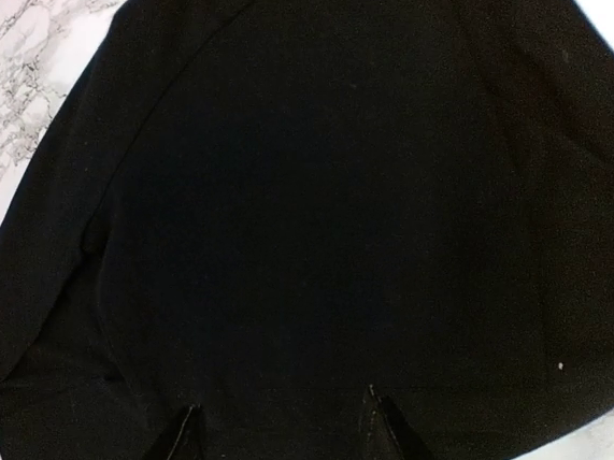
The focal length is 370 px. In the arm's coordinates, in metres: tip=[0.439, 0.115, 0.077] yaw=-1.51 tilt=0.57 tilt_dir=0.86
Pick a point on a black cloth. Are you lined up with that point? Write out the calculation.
Black cloth: at (330, 188)
Going straight down, the gripper lands at: (337, 345)
Gap right in the image ≈ -0.002 m
Gap up in the image ≈ 0.066 m
Image right, in the arm's axes = (cos(yaw), sin(yaw)) = (cos(-1.51), sin(-1.51)) = (0.061, -0.998)
Image up, in the arm's axes = (-sin(yaw), cos(yaw)) = (0.998, 0.061)
Move = gap right × image right + gap up × image up = -0.002 × (0.061, -0.998) + 0.066 × (0.998, 0.061) = (0.066, 0.006) m
Target = tip + move = (0.439, 0.115) + (0.066, 0.006) = (0.505, 0.121) m
Distance to move = √(0.066² + 0.006²) = 0.066 m
Lined up (within 0.02 m)? 0.066 ≥ 0.02, so no
